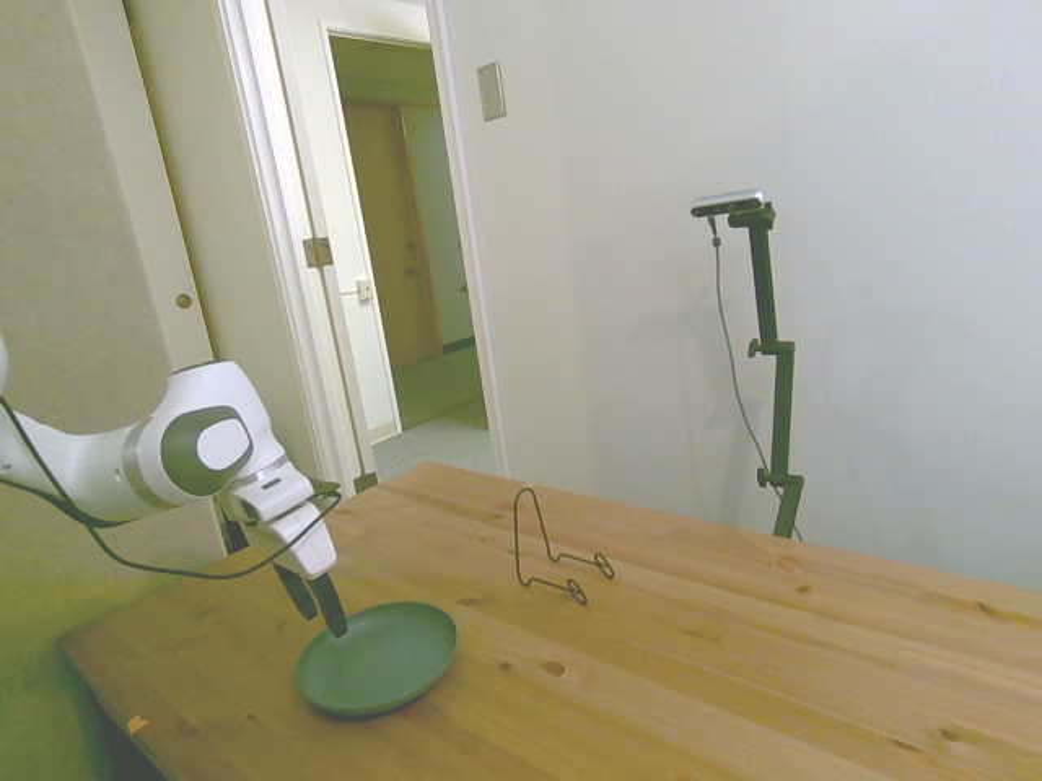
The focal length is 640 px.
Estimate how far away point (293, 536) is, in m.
0.686
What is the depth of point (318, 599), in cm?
74.1
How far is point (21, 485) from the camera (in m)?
0.596
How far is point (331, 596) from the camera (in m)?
0.752
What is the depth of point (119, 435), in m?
0.637
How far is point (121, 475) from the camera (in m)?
0.617
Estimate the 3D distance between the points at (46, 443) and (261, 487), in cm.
19.9
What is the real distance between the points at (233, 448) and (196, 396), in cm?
6.8
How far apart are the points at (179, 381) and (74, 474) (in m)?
0.129
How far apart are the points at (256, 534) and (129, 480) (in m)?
0.200
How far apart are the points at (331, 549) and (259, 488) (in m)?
0.103
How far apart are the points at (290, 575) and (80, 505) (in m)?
0.262
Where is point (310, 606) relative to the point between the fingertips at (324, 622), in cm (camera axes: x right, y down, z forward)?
-2.8, -1.0, 2.9
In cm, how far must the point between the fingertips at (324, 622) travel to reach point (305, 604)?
4.4
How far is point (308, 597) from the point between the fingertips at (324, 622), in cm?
4.6
